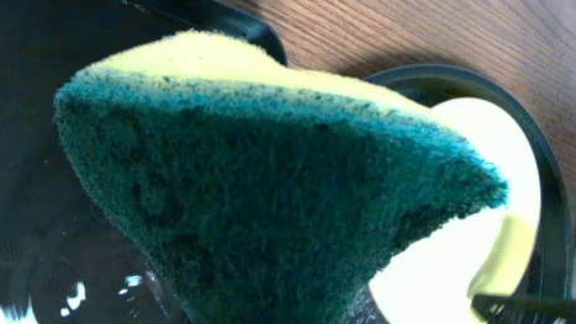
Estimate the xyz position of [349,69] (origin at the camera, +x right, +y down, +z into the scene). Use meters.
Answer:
(0.043, -0.065, 0.284)

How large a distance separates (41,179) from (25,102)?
1.51 inches

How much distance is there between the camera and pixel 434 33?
32.1 cm

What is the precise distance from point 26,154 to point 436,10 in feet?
0.986

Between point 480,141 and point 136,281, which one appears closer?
point 136,281

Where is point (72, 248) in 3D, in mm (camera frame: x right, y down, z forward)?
(-113, 45, 203)

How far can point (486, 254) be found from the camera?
1.145 ft

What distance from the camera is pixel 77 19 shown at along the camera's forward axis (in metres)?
0.199

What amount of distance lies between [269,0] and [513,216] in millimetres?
279

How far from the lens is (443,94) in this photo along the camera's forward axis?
0.317 m

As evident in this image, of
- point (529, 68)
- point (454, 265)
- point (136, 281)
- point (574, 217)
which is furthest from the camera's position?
point (574, 217)

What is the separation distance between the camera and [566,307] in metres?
0.283

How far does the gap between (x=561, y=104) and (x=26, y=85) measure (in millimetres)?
458

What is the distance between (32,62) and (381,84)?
0.694 ft

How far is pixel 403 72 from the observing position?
29.0cm

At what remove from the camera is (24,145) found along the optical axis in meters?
0.191

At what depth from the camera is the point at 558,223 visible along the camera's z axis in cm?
39.6

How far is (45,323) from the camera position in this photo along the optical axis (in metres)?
0.198

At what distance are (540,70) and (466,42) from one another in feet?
0.348

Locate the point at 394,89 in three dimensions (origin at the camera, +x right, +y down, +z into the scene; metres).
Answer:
(0.075, -0.052, 0.290)

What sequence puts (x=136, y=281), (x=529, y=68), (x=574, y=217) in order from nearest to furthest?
1. (x=136, y=281)
2. (x=529, y=68)
3. (x=574, y=217)

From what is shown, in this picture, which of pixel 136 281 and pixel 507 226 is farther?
pixel 507 226

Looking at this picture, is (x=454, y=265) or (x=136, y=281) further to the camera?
(x=454, y=265)
